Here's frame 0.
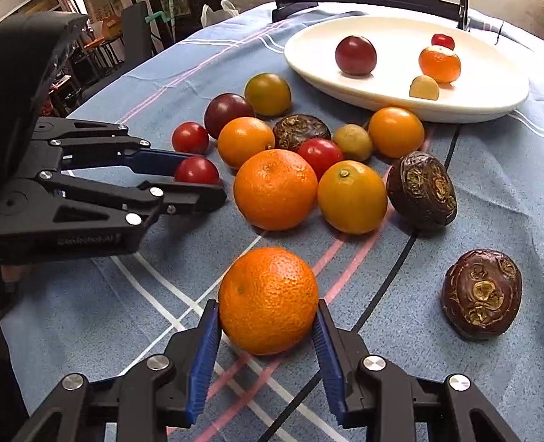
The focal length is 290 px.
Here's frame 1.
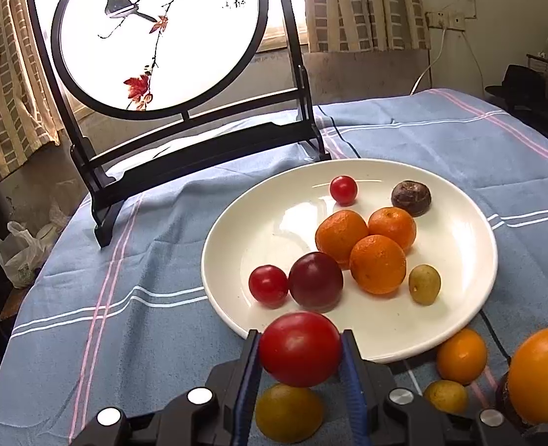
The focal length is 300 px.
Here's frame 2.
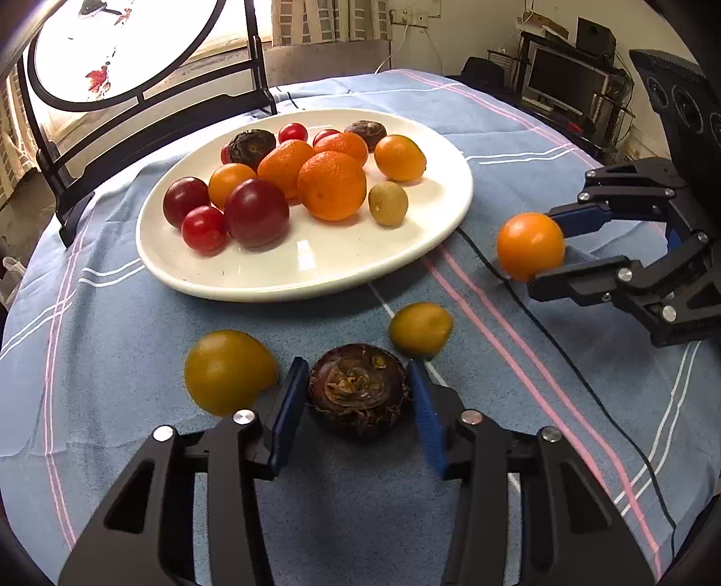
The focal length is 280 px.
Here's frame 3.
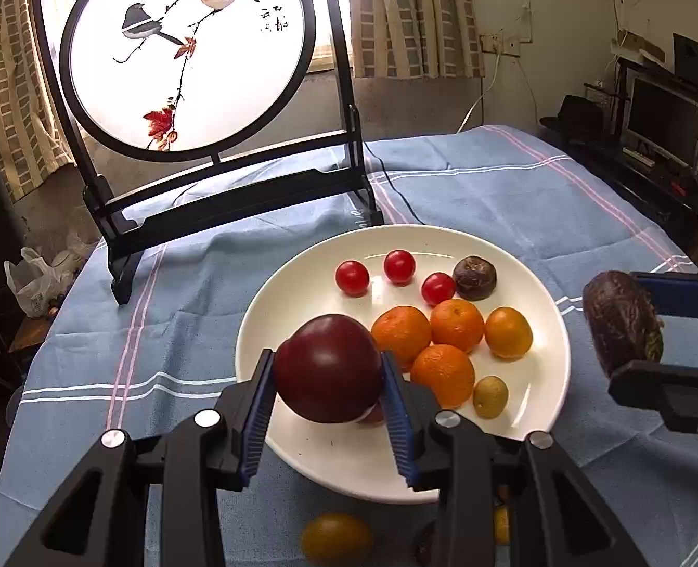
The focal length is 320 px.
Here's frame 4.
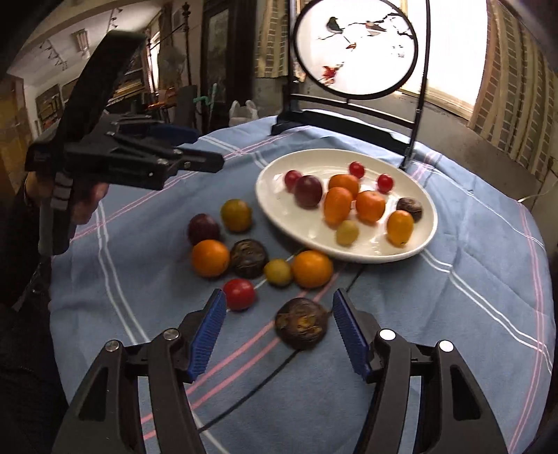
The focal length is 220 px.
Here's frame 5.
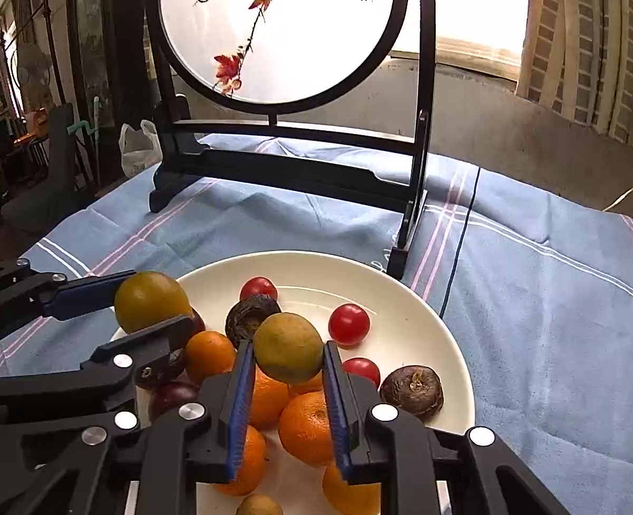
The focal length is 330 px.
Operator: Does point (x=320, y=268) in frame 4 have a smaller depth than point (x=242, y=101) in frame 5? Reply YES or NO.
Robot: YES
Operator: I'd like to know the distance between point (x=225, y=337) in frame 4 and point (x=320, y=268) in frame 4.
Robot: 10.4 cm
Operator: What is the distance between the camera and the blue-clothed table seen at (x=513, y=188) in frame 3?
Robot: 43.1 cm
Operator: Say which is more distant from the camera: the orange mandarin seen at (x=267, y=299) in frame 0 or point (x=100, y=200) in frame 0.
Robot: point (x=100, y=200) in frame 0
